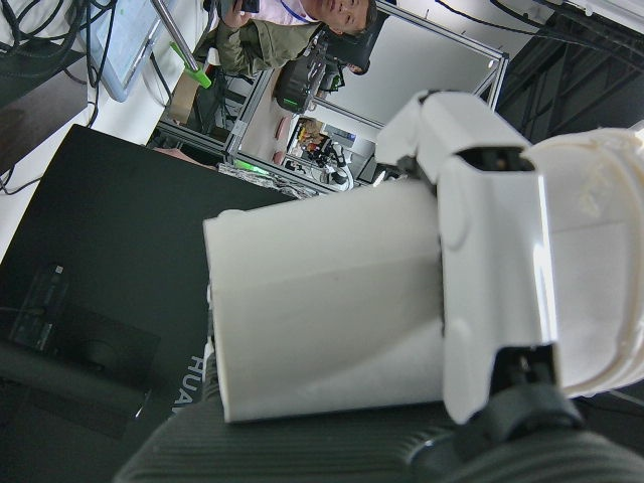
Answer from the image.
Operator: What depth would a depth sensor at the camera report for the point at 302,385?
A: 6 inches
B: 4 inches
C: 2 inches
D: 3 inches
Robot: B: 4 inches
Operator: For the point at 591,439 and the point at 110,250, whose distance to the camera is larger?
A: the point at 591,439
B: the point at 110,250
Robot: B: the point at 110,250
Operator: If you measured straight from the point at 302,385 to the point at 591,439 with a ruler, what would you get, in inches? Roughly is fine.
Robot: 2 inches.
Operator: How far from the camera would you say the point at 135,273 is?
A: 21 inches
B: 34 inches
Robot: A: 21 inches
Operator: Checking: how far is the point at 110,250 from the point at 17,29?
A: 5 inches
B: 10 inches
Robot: B: 10 inches
